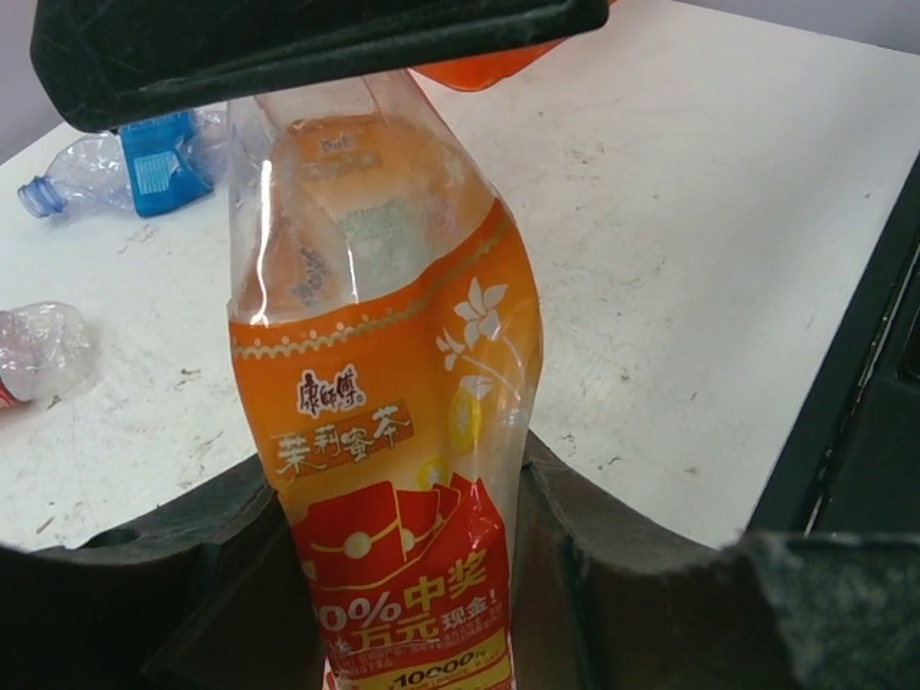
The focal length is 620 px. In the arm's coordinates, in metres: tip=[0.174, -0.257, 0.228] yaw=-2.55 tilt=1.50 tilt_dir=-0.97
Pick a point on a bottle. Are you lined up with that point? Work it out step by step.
Bottle: pixel (5, 360)
Going straight down, the gripper lands at: (418, 423)
Error right in the image ≈ -0.296 m
Error up in the image ≈ 0.151 m
Image right, in the arm's axes = (cos(yaw), sin(yaw)) = (cos(-2.55), sin(-2.55)) = (-0.830, -0.558)
Image up, in the arm's axes = (-sin(yaw), cos(yaw)) = (0.558, -0.830)
Move = error right × image right + error up × image up = -0.296 × (-0.830, -0.558) + 0.151 × (0.558, -0.830) = (0.330, 0.040) m
New position = tip + move = (0.174, -0.257) + (0.330, 0.040) = (0.504, -0.217) m
Distance to move = √(0.330² + 0.040²) = 0.332 m
Lined up (within 0.02 m)? 0.332 ≥ 0.02, so no
